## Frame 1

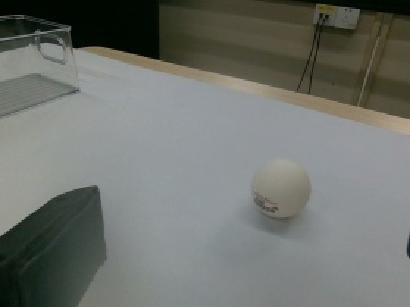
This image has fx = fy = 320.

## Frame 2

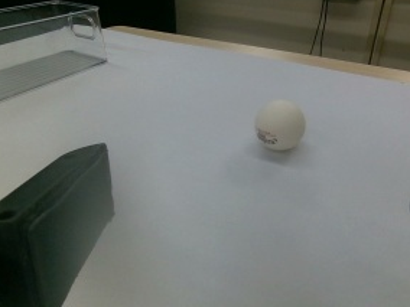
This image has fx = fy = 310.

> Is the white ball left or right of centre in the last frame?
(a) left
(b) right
b
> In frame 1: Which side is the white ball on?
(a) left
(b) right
b
